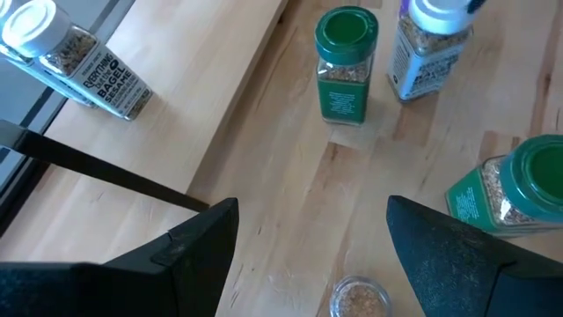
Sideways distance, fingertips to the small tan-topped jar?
Just about 39 mm to the right.
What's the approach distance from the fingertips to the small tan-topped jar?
Estimated 43 mm.
